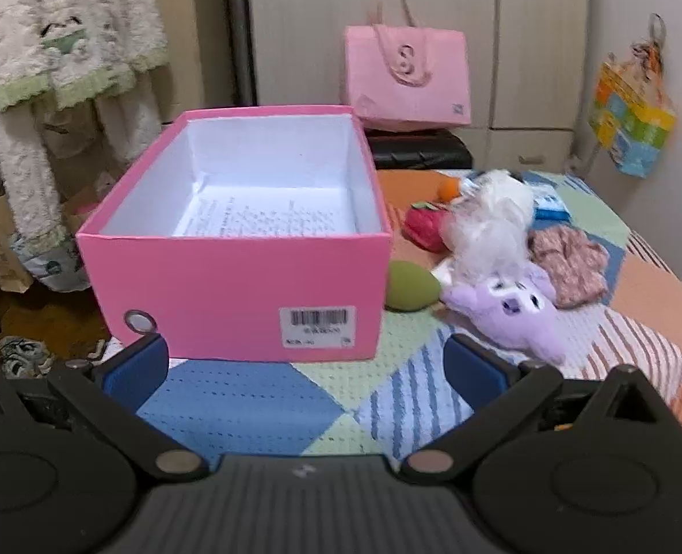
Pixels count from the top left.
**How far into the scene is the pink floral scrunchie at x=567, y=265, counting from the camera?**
Approximately 36.7 cm

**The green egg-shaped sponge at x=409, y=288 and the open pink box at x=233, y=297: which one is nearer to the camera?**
The open pink box

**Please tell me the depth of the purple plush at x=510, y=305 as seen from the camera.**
Approximately 32.6 cm

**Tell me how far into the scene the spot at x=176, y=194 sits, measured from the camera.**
Approximately 45.5 cm

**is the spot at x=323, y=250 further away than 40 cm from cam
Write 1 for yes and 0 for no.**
0

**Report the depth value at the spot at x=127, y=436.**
Approximately 6.5 cm

